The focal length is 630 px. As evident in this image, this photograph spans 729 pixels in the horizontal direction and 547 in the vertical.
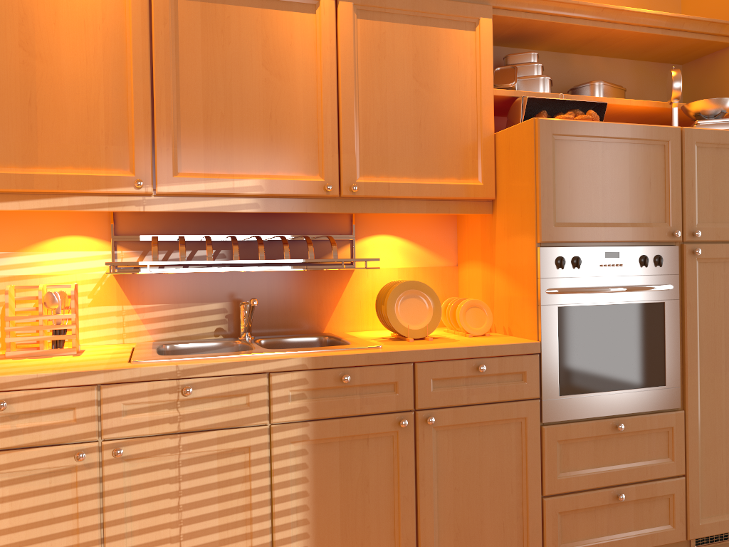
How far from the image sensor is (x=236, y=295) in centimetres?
236

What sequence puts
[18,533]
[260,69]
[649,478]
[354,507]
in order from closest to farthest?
[18,533]
[354,507]
[260,69]
[649,478]

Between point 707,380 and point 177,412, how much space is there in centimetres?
187

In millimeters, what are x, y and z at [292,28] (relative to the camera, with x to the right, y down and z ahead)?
(-238, -816, 2101)

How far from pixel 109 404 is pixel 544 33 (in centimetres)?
213

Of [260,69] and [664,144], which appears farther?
[664,144]

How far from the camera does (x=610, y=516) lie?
218 centimetres

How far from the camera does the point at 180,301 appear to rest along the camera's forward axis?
2.30 metres

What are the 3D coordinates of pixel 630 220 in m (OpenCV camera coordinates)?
(0.93, -0.19, 2.20)

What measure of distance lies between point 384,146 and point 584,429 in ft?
3.88

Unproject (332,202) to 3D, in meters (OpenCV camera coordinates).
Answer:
(-0.11, -0.24, 2.17)

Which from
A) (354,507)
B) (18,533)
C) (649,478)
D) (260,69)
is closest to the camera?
(18,533)

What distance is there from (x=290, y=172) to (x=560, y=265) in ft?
3.12

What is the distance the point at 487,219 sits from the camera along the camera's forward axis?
7.89 ft

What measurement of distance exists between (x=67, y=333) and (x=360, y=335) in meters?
1.03

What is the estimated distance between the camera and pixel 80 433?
1.65 meters

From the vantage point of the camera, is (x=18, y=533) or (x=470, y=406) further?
(x=470, y=406)

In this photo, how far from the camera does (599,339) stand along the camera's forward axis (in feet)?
7.09

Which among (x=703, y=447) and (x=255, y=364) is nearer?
(x=255, y=364)

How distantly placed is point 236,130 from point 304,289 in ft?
2.24

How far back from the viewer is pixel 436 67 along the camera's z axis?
2263 mm

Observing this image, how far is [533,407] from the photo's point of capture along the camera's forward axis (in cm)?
207

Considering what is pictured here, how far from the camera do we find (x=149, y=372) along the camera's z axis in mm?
1704
